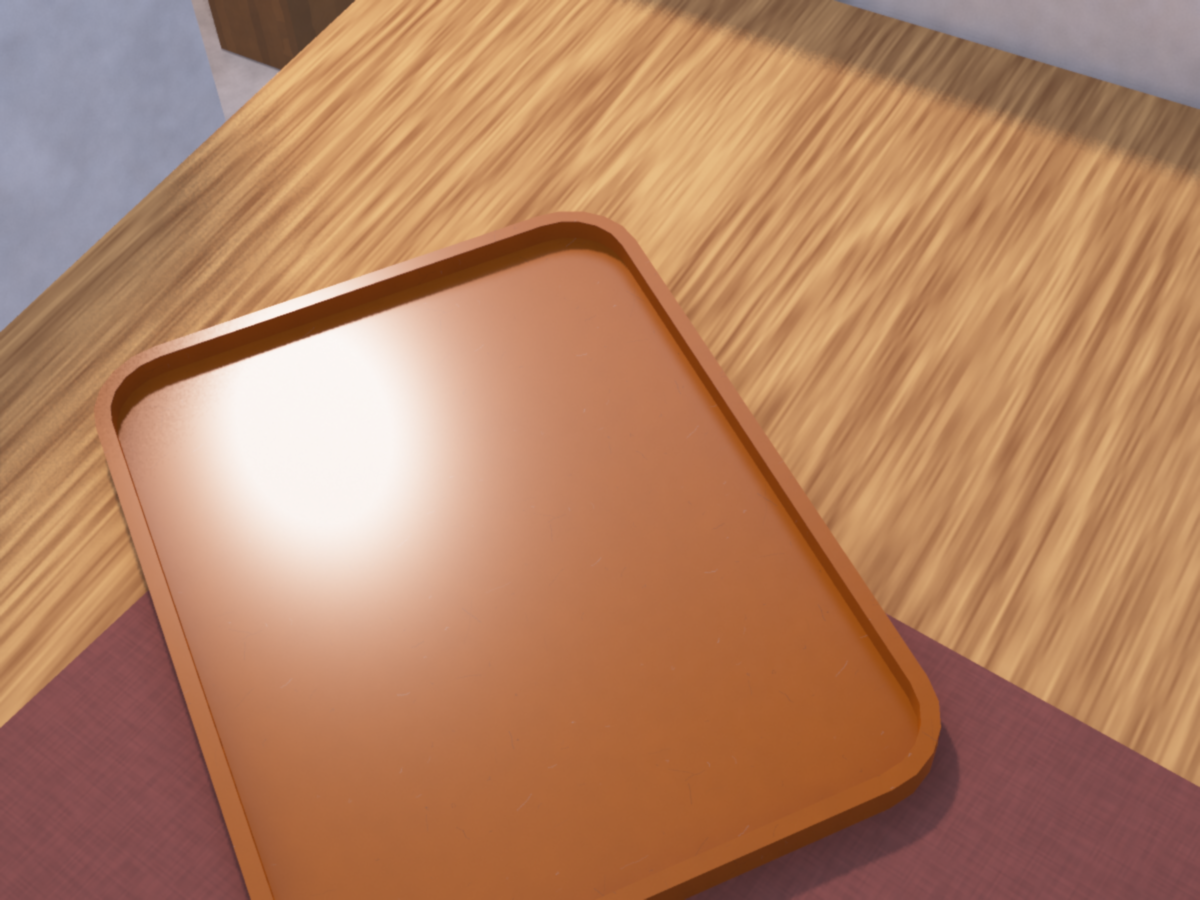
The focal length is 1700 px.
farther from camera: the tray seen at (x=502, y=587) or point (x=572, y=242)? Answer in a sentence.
As for the tray seen at (x=502, y=587) and point (x=572, y=242), the farther away is point (x=572, y=242).
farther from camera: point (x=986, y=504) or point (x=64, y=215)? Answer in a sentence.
As for point (x=986, y=504) and point (x=64, y=215), the farther away is point (x=64, y=215).
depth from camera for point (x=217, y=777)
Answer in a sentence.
In this image, the depth of point (x=217, y=777) is roughly 505 millimeters.
